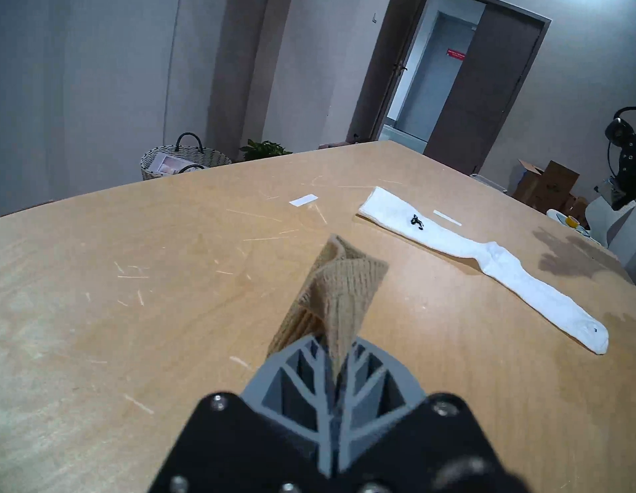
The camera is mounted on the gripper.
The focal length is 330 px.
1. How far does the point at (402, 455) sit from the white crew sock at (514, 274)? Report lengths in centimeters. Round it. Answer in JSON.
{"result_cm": 36}
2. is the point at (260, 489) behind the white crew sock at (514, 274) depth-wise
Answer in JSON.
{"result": false}
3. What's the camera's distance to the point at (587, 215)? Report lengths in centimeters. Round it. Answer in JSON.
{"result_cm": 221}
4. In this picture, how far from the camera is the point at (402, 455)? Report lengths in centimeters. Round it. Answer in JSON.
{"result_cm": 6}
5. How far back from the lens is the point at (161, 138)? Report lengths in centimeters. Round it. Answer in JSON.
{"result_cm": 162}
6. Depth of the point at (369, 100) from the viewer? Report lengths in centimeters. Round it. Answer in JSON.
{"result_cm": 401}
